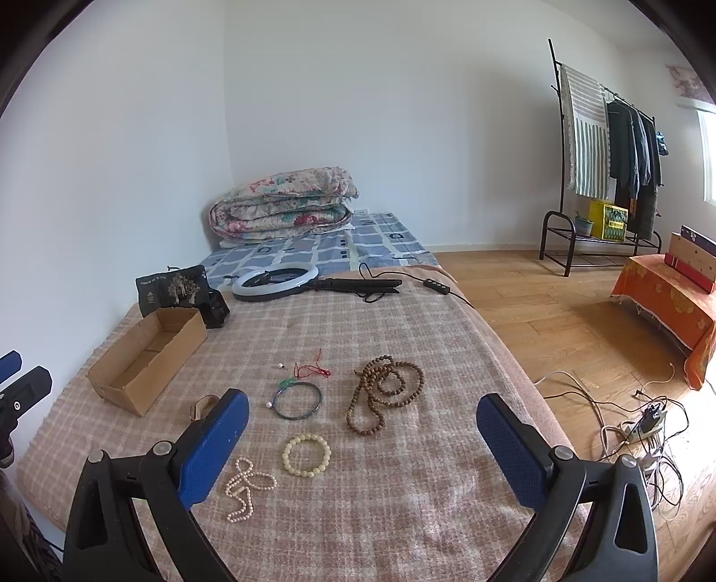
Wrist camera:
Could you estimate how far the surface at (317, 233) is from the camera in metres? Tell me briefly. Close to 1.32 meters.
Could you estimate how far the surface at (500, 239) is from the camera in metres? Tell me briefly. Close to 1.94 meters.
Could you estimate how far the surface at (321, 315) is from the camera in metres? Tell me briefly. Close to 0.58 meters.
Could you estimate how far the surface at (372, 405) is from the camera in metres? Tell me briefly. Close to 0.36 meters.
